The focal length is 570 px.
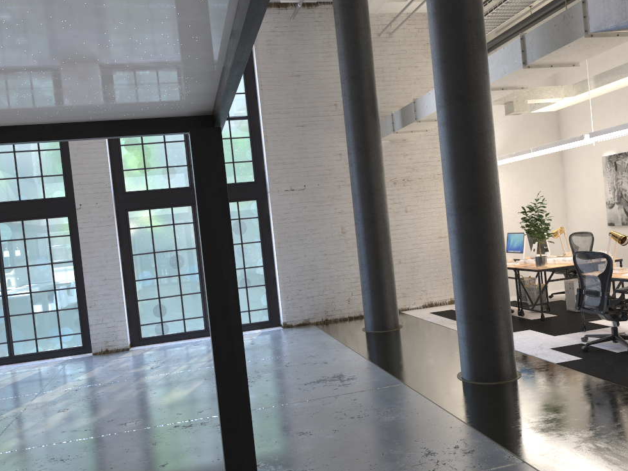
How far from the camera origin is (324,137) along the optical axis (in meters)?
9.66

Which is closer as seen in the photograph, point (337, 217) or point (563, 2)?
point (563, 2)

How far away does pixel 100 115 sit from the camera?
2.74 m

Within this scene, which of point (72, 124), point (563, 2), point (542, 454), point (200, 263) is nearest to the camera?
point (72, 124)

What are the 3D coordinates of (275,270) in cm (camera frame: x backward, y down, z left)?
(-965, 59, 65)

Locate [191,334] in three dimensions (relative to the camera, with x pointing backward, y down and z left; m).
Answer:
(-9.39, 1.64, 2.04)

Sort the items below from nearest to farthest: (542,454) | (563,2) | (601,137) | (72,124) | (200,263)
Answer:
(72,124) < (542,454) < (601,137) < (563,2) < (200,263)

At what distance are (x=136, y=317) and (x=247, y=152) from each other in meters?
3.28

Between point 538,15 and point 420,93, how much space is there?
7.44ft

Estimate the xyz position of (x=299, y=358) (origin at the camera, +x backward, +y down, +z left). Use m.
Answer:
(-7.21, 1.56, 0.18)

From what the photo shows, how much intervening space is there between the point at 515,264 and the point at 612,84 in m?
2.81

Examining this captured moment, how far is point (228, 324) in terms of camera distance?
286cm

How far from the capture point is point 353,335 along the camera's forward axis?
8289mm

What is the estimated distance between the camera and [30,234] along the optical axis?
8903 mm

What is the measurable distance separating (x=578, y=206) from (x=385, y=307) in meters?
4.57

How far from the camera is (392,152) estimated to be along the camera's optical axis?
32.6 ft

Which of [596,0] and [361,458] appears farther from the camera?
[596,0]

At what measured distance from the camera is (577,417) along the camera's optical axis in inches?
169

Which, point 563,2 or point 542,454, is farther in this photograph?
point 563,2

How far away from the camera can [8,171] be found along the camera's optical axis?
348 inches

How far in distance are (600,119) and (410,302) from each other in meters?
4.47

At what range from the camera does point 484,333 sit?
537cm

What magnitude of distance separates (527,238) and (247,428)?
8818 mm
